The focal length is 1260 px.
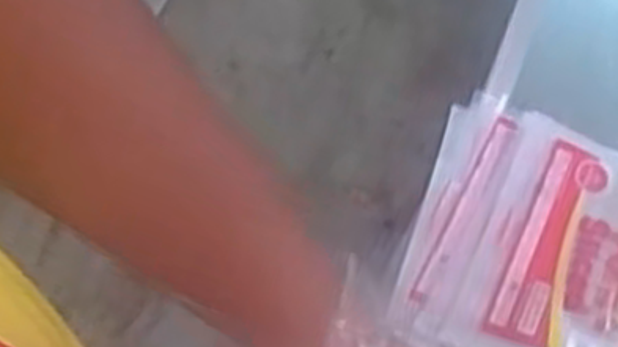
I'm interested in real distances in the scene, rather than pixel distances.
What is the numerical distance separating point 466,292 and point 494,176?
73 mm

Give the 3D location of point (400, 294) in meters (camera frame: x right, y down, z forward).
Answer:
(0.051, 0.067, 0.699)

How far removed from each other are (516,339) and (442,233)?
0.08m

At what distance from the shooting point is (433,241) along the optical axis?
718 mm

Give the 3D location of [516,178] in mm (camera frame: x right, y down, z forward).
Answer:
(121, 3, 730)

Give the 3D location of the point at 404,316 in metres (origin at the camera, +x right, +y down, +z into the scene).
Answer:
(0.053, 0.079, 0.696)

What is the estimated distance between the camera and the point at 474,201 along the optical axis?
72.6 cm

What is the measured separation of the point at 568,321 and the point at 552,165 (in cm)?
9.5

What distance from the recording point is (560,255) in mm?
711

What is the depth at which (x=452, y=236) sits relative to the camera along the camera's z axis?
718 mm

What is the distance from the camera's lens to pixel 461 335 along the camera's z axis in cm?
69.1

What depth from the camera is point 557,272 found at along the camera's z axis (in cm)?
70.7

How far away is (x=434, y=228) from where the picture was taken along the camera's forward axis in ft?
2.36

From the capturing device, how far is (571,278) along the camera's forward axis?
70.5 centimetres

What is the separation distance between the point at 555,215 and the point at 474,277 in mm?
61

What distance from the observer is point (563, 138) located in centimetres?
73.7
